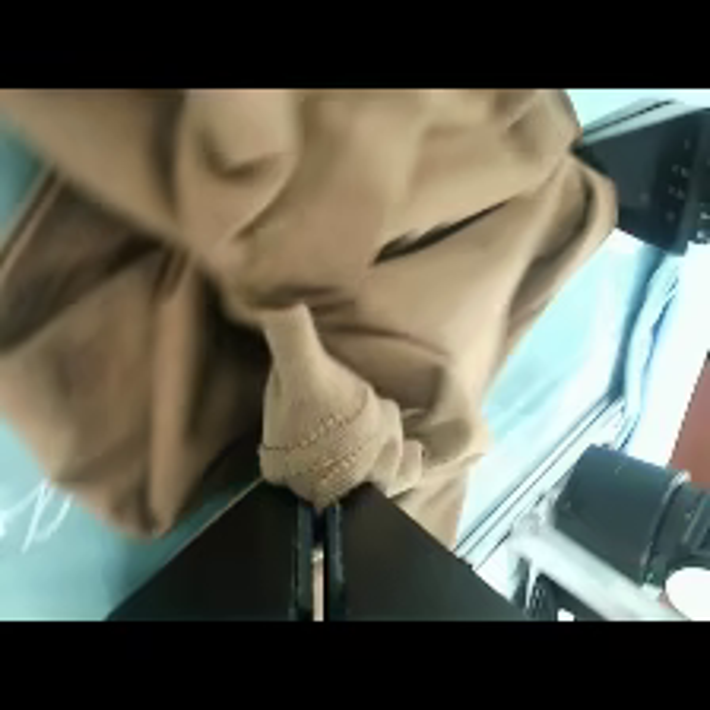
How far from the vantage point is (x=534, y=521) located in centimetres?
58.2

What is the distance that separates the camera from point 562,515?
2.013ft

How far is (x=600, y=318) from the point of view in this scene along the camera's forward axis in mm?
592

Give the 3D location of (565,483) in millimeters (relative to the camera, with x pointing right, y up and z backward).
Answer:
(190, -94, -616)

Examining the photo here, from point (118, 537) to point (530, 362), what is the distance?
32.9 cm

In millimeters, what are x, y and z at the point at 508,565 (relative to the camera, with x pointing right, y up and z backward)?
(133, -148, -568)

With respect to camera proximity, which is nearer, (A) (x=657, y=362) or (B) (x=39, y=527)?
(B) (x=39, y=527)

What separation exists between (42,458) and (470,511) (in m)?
0.323

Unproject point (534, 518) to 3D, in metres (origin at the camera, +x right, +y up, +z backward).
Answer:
(0.155, -0.116, -0.583)

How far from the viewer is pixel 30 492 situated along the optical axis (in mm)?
222

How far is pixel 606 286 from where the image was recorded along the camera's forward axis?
0.586 m

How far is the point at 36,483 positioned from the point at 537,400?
15.08 inches

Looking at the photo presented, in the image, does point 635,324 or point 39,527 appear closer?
point 39,527

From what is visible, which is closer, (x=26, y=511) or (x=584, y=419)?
(x=26, y=511)

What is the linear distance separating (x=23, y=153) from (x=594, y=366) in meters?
0.516

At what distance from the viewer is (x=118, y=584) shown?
0.846 feet

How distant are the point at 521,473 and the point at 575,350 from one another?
10.3 cm

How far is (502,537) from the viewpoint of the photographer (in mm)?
543

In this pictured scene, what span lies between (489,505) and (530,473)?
0.065 meters

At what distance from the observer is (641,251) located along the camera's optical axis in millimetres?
635

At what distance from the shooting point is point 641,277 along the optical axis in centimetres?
65.4
